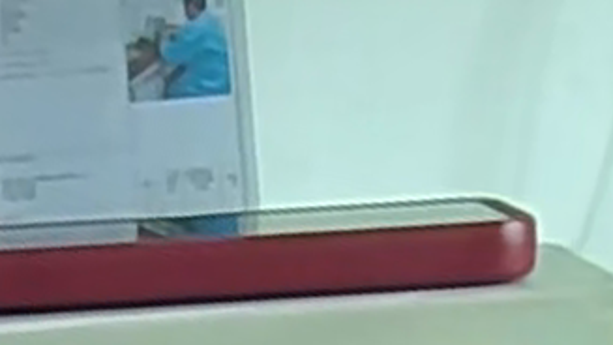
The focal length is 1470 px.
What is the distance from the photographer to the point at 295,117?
3.785 feet

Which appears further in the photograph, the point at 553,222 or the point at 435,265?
the point at 553,222

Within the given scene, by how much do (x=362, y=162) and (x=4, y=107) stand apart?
28.3 centimetres

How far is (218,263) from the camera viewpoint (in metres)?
0.352

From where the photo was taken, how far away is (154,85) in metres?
1.122

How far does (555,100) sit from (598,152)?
0.055m

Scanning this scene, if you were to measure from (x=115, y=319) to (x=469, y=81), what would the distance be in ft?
2.726

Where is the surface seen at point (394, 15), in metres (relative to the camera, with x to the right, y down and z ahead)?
(0.067, -0.121, 1.154)

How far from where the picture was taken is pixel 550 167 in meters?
1.146

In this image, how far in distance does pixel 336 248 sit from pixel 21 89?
31.48 inches

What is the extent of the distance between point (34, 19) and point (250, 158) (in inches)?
7.71

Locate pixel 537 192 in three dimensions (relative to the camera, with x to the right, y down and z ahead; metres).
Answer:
(0.174, 0.015, 1.141)

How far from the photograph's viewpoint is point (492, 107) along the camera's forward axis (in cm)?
115.8

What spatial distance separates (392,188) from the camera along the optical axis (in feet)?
3.816

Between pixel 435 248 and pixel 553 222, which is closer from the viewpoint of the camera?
pixel 435 248

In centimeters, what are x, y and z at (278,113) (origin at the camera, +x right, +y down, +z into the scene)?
(-2.2, -4.6, 114.9)

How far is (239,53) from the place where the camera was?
1126 millimetres

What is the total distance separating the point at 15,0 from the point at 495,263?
81.8 centimetres

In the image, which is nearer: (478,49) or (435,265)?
(435,265)

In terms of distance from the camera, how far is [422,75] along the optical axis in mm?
1160

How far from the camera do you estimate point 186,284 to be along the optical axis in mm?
353
